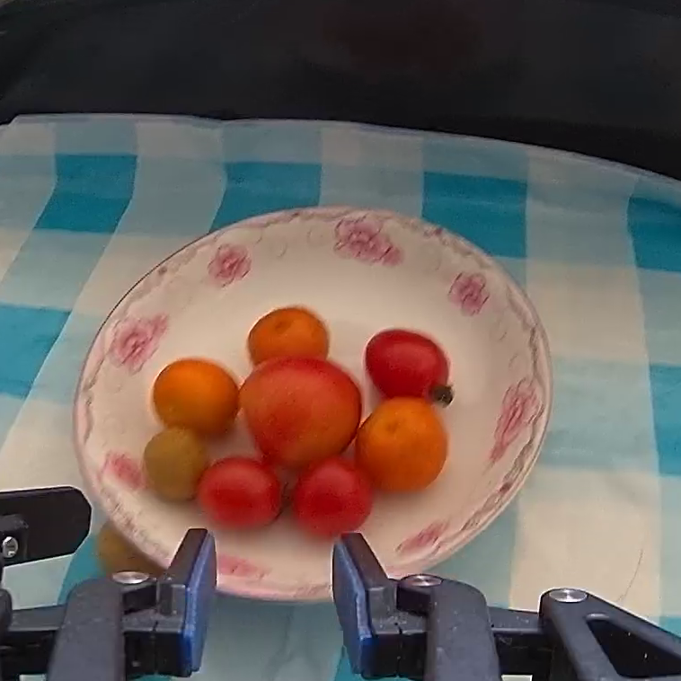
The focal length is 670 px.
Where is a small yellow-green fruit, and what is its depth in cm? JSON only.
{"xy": [178, 461], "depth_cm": 23.8}
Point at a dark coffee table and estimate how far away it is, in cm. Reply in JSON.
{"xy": [443, 28], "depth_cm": 27.4}
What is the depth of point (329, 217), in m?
0.302
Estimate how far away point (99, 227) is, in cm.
37.1
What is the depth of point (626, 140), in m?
0.290
